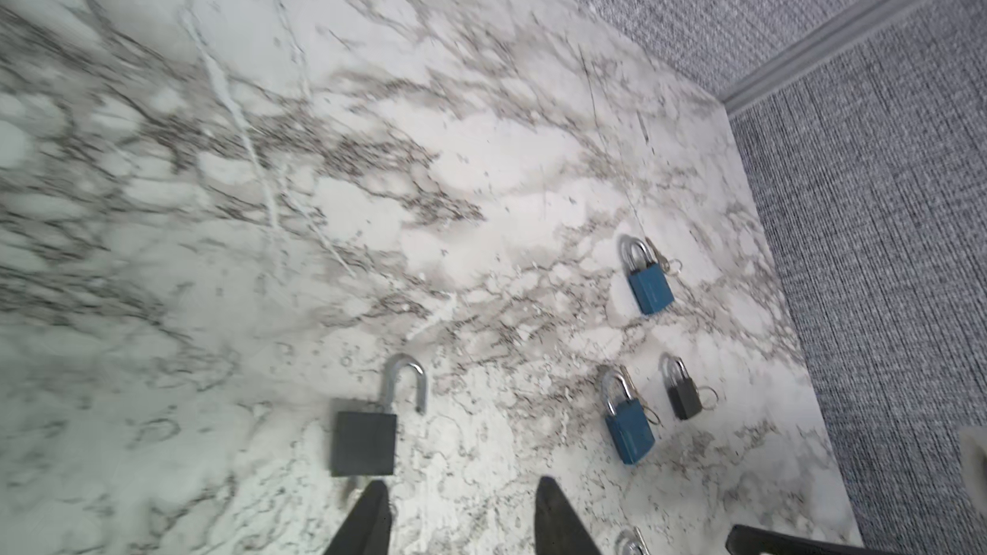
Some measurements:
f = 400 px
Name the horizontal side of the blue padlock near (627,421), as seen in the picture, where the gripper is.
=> Left
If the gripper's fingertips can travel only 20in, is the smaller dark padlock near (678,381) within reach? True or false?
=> True
